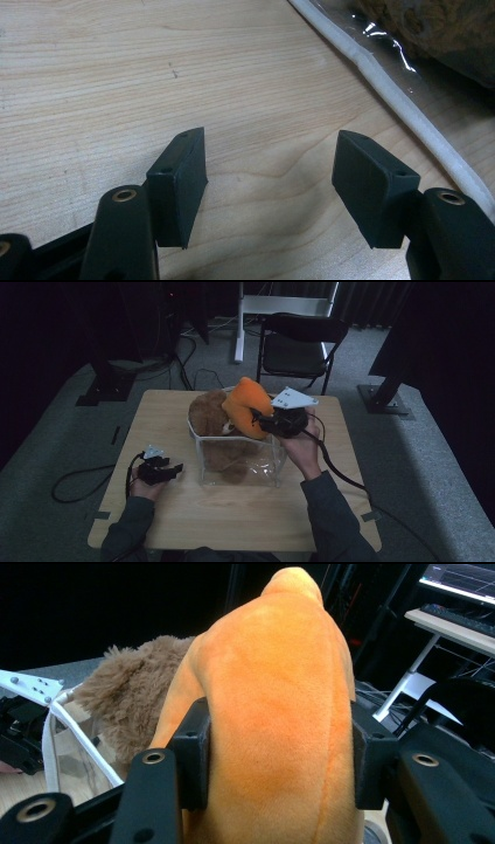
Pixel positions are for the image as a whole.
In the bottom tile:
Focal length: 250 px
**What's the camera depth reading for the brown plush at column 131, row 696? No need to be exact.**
20 cm

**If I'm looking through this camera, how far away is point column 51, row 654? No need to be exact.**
115 cm

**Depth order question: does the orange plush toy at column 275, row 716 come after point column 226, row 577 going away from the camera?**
no

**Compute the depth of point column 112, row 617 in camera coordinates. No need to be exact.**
123 cm

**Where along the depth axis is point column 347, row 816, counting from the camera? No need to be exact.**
8 cm

